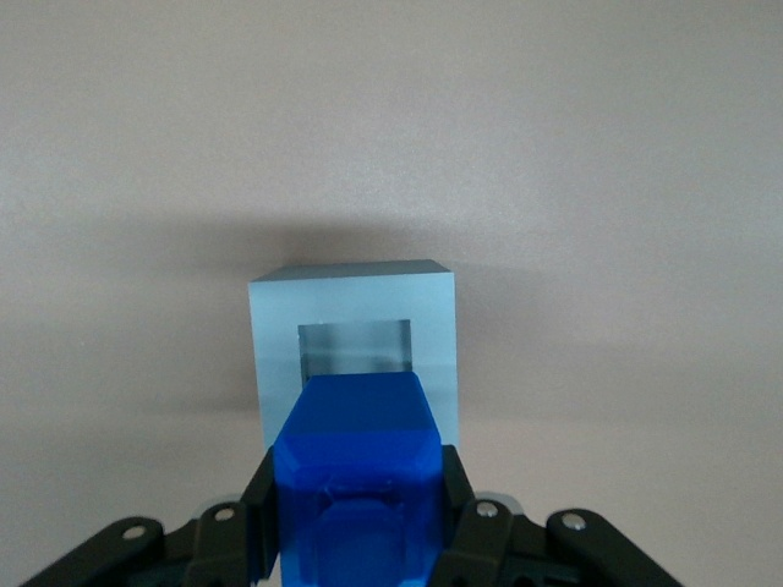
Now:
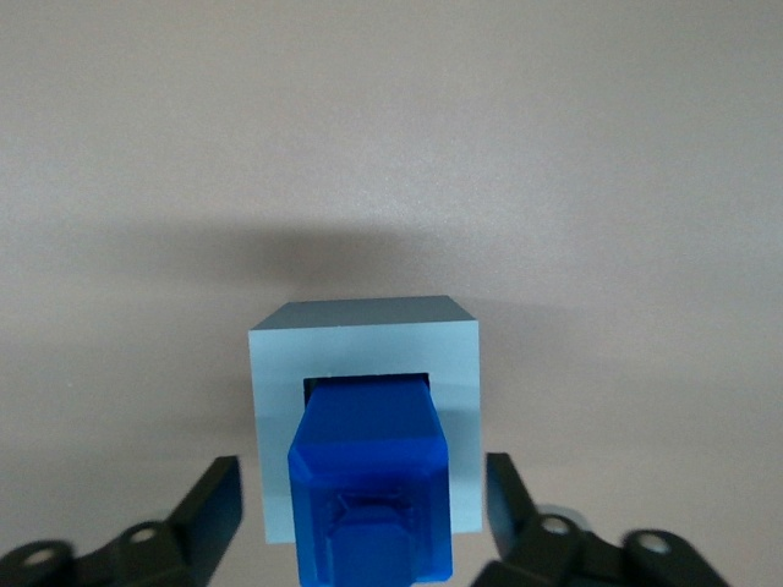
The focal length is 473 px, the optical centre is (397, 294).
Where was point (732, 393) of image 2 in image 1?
[692, 348]
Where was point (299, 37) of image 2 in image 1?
[291, 17]
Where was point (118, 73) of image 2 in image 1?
[122, 52]
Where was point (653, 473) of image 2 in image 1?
[620, 422]
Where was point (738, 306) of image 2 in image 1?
[699, 268]
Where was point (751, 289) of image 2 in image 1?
[711, 252]
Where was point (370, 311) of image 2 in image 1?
[359, 270]
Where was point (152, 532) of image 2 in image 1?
on the gripper
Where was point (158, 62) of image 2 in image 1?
[159, 41]
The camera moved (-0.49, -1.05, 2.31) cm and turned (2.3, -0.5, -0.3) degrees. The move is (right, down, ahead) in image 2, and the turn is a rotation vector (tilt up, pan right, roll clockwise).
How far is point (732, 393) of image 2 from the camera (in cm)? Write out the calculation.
In image 1: (692, 348)
Lens distortion: small
Corrected for the turn = (692, 348) rotated by (-2.3, 0.5, 0.3) degrees = (699, 369)
Shift in x = 699 − 732 = -33 px
Pixels from centre = 699 − 397 = 302 px
Depth = (focal length × move right − pixels from centre × move ahead) ÷ shift = (473 × (-0.49) − 302 × 2.31) ÷ (-33) = (-231.77 − 697.62) ÷ (-33) = -929.39 ÷ (-33) = 28.2 cm
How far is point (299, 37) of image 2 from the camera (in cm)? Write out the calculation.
In image 1: (291, 17)
Lens distortion: small
Corrected for the turn = (291, 17) rotated by (-2.3, 0.5, 0.3) degrees = (299, 42)
Shift in y = 42 − 37 = 5 px, too small to triangulate
Estimated depth ≈ 24.9 cm
